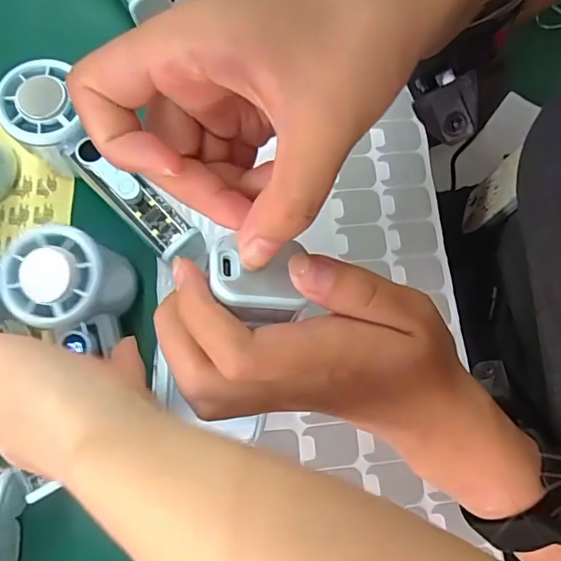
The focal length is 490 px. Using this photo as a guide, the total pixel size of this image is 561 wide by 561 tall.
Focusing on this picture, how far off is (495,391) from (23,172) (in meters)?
0.346

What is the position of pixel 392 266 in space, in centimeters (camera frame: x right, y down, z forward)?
(7.9, -1.0, 33.5)

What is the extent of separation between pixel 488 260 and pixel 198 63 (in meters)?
0.323

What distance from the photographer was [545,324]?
0.253m

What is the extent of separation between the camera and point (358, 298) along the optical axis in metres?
0.178

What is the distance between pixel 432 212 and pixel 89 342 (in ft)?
0.792

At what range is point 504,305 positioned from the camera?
0.366m

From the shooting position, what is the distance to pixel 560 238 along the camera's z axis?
0.235 metres

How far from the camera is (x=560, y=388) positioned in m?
0.238

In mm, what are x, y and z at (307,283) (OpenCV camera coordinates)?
(10, 1, 176)

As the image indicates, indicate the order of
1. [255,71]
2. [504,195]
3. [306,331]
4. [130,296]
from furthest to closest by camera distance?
[504,195] → [130,296] → [306,331] → [255,71]

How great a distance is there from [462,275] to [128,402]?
318mm

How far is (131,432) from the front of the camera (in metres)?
0.175

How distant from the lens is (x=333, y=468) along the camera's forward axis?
0.211 m

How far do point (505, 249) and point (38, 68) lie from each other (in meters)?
0.353

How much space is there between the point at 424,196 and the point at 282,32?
0.729 feet

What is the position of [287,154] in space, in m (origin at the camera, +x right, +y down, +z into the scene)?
(0.003, -0.040, 0.154)

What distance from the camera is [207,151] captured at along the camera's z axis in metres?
0.191

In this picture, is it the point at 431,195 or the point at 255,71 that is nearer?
the point at 255,71

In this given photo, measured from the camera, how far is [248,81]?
152mm

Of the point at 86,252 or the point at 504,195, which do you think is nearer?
the point at 86,252

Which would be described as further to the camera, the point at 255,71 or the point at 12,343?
the point at 12,343

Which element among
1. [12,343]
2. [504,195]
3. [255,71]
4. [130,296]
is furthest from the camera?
[504,195]
